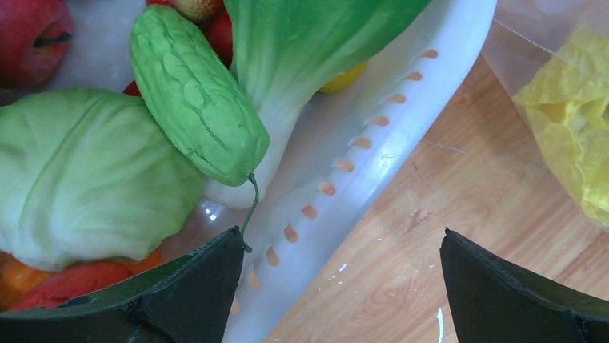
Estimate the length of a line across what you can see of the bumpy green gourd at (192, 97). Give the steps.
Actual size ≈ 3.9 cm
Edges: (158, 123), (228, 71)
Size in the image = √((228 - 158)² + (123 - 71)²) = 87 px
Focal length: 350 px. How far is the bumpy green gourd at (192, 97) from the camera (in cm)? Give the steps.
Distance from the camera = focal length · actual size / size in the image = 350 · 3.9 / 87 = 15.7 cm
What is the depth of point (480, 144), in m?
0.308
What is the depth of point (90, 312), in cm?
6.1
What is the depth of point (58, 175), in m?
0.143
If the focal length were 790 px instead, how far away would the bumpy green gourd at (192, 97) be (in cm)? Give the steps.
Distance from the camera = focal length · actual size / size in the image = 790 · 3.9 / 87 = 35.4 cm
